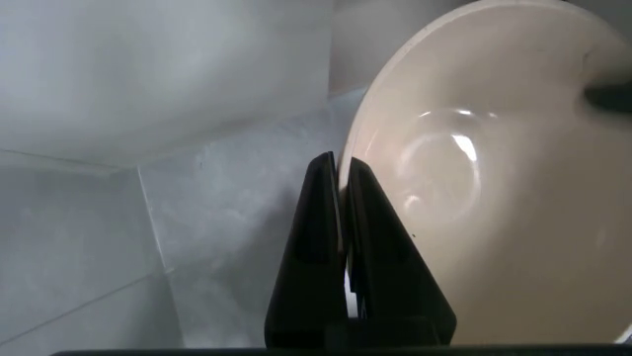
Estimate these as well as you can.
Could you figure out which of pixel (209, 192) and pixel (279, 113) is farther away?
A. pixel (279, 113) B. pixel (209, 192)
B
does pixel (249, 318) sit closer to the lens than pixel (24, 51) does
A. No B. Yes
A
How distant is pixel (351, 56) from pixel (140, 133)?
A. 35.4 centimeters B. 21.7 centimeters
A
